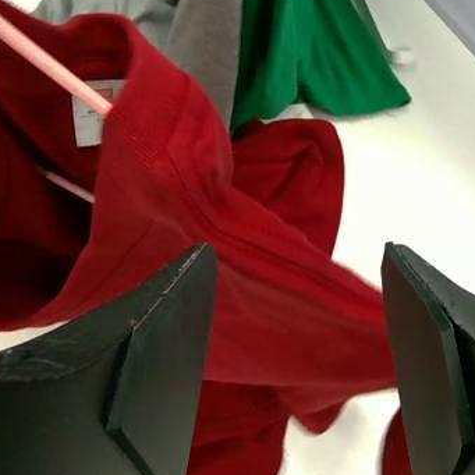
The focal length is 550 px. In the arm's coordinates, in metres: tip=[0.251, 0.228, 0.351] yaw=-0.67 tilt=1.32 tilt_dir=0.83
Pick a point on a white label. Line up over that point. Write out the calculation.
White label: at (87, 124)
Spot straight below the gripper: (274, 282)
Gap right in the image ≈ -0.066 m
Gap up in the image ≈ 0.051 m
Image right, in the arm's axes = (cos(yaw), sin(yaw)) = (cos(-0.67), sin(-0.67)) = (0.784, -0.621)
Image up, in the arm's axes = (-sin(yaw), cos(yaw)) = (0.621, 0.784)
Move = gap right · image right + gap up · image up = -0.066 · (0.784, -0.621) + 0.051 · (0.621, 0.784) = (-0.020, 0.081) m
New position = tip + move = (0.251, 0.228) + (-0.020, 0.081) = (0.231, 0.309) m
Distance to move = √((-0.020)² + 0.081²) = 0.083 m
Lined up already (within 0.02 m)? 0.083 ≥ 0.02, so no
